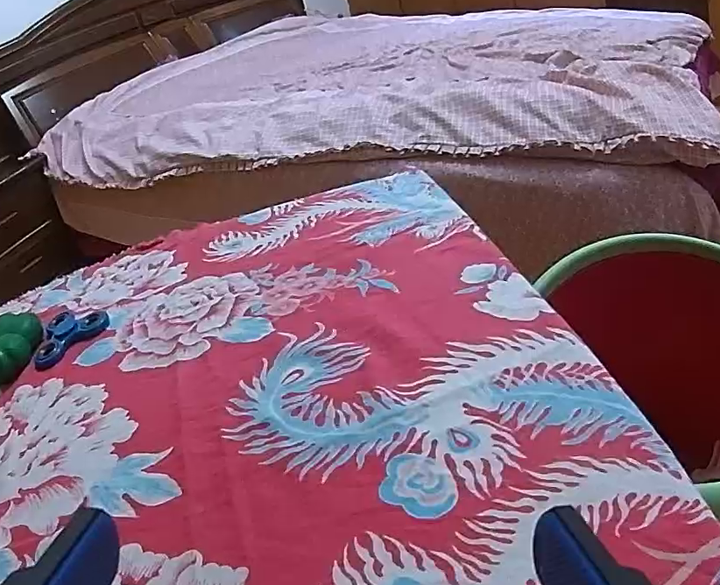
1. Could you estimate how far the point at (520, 66) is from the camera? In cm, please. Roughly is fine.
108 cm
2. Could you check which is nearer to the camera, the floral cloth at (322, 385) or the point at (468, 126)?
The floral cloth at (322, 385)
3. Please determine how far apart the floral cloth at (322, 385) and the point at (520, 66) are. In cm, please. Roughly is fine.
104 cm
4. how far is it the point at (700, 254) to the point at (111, 95)
In cm, please. Roughly is fine.
206 cm
5. From the camera's point of view, is the point at (445, 288) or the point at (599, 578) farther away?
The point at (445, 288)
6. Tell me how far it is between the point at (468, 126) and the point at (175, 410). In cm, please. Roughly is fine.
71 cm
7. The point at (111, 95) closer than 85 cm to the lens? (Y/N)
N
8. Who is nearer to the camera, the point at (700, 254) or the point at (175, 410)?
The point at (175, 410)
